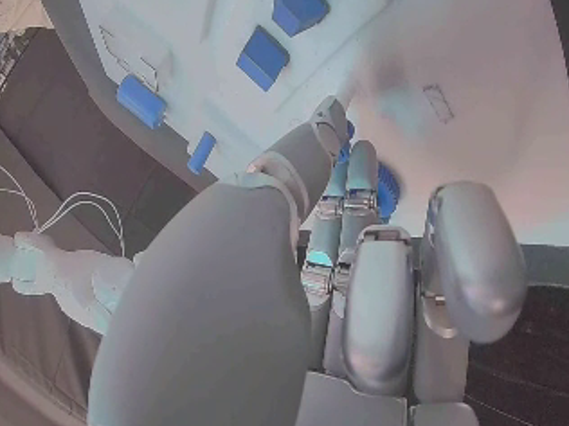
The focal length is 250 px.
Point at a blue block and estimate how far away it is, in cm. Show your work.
Pixel: (263, 56)
Edge pixels: (250, 76), (275, 39)
Apparent size = √((275 − 250)² + (76 − 39)²) = 45 px
Actual size ≈ 2.2 cm
Depth = focal length × actual size ÷ apparent size = 250 × 2.2 ÷ 45 = 12.2 cm
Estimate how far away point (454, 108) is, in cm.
9.9
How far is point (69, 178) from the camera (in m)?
1.038
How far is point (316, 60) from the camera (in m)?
0.116
